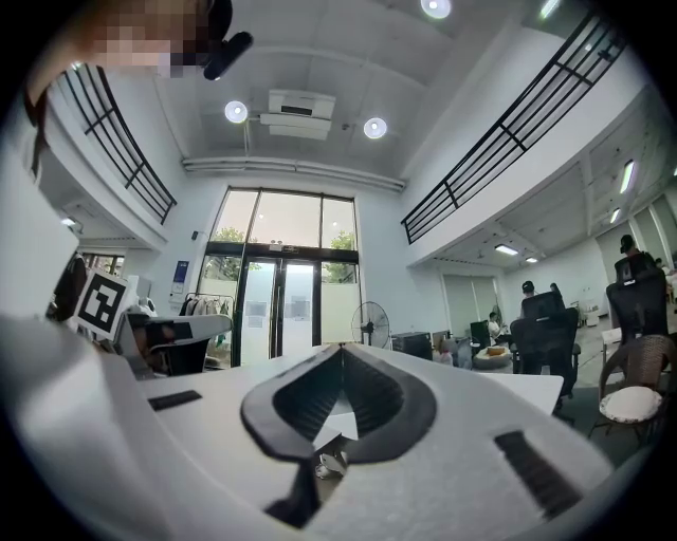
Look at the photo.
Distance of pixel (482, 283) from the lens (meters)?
4.490 meters, roughly.
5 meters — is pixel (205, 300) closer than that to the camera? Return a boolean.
True
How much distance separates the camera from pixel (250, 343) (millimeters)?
About 2676 millimeters from the camera.
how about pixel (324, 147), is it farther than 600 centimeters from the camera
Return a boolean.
False
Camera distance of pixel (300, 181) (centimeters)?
The camera is 392.0 centimeters from pixel (300, 181).
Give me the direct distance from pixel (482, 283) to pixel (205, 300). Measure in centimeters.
Just about 781.2 centimeters.
